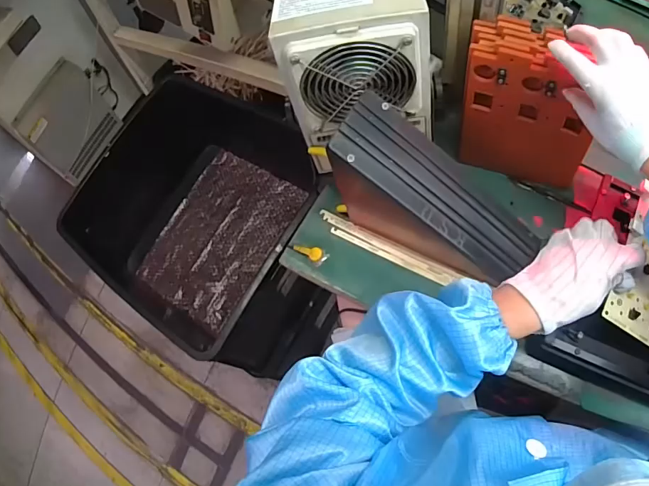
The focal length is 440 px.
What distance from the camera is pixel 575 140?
0.435m

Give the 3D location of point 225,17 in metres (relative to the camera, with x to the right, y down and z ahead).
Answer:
(-0.199, -0.394, 0.698)

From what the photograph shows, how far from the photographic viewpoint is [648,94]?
11.26 inches

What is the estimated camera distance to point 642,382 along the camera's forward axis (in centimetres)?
36.5

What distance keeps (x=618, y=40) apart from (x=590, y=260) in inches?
7.87

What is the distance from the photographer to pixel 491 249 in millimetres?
445

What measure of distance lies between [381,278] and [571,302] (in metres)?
0.253

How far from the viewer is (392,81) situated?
41.7cm

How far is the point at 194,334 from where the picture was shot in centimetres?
103.4

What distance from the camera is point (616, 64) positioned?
28.6 cm

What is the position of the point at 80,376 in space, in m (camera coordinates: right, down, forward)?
(-1.031, 0.518, 1.532)

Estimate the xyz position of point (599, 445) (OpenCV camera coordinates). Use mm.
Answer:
(212, 169, 275)

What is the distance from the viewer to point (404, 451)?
0.988 feet

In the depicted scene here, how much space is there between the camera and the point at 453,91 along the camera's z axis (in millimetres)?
549

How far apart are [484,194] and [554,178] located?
0.116m
